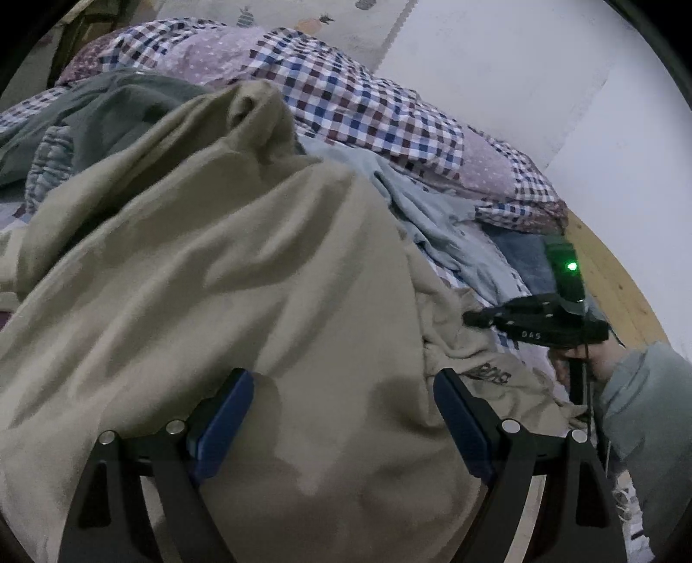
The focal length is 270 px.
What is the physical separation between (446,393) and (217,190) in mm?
146

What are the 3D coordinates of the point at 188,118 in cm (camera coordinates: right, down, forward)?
(-8.5, -10.2, 10.7)

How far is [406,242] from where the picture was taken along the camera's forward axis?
196 millimetres

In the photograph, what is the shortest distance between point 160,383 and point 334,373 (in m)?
0.08

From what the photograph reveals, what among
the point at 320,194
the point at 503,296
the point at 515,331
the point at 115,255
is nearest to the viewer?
the point at 115,255

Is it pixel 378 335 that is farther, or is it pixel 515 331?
pixel 515 331

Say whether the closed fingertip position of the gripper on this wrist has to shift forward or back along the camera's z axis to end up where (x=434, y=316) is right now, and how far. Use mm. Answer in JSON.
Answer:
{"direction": "forward", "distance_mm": 72}

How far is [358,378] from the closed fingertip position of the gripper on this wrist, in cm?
1.1

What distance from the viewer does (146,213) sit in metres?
0.10

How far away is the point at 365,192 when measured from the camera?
152 millimetres

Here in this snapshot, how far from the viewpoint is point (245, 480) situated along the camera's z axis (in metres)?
0.09

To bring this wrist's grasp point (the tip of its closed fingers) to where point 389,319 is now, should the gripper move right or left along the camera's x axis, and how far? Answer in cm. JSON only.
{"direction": "right", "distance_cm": 2.8}

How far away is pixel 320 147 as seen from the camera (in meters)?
0.30

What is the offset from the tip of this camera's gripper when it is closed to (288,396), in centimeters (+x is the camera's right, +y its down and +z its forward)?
(-2.3, 0.9, -1.8)

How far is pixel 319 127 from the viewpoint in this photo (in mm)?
567

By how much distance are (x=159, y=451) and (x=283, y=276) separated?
96 mm

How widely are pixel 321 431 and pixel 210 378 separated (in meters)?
0.05

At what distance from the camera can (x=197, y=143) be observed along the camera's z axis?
11.8 centimetres

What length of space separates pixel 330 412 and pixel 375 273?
0.258 ft

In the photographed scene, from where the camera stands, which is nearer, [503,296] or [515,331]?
[515,331]

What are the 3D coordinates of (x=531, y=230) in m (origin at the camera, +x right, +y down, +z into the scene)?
(0.756, -0.274, 0.831)

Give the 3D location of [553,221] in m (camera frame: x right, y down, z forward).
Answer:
(0.877, -0.321, 0.801)

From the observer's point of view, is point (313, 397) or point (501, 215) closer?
point (313, 397)

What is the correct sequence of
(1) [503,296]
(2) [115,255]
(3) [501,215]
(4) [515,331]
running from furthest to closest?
1. (3) [501,215]
2. (1) [503,296]
3. (4) [515,331]
4. (2) [115,255]

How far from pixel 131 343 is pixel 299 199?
4.29 inches

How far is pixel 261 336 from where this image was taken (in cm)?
11.4

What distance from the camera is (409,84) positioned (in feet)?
2.70
